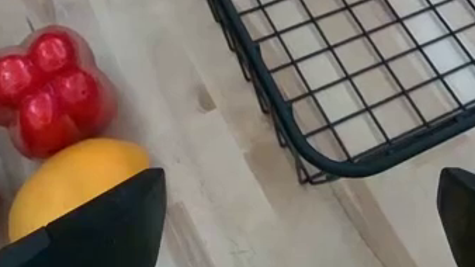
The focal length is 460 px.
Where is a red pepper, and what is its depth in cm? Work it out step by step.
Pixel: (42, 89)
Edges: (18, 45), (68, 144)
Size in the image = sqrt((68 - 18)**2 + (144 - 45)**2) = 111 px
Physical size ~ 5.4 cm
Depth = focal length * physical size / size in the image = 460 * 5.4 / 111 = 22.4 cm
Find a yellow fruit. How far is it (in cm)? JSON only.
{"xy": [99, 162], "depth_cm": 22.4}
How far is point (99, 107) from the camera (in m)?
0.239
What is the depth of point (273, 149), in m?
0.284
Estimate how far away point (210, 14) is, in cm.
32.3
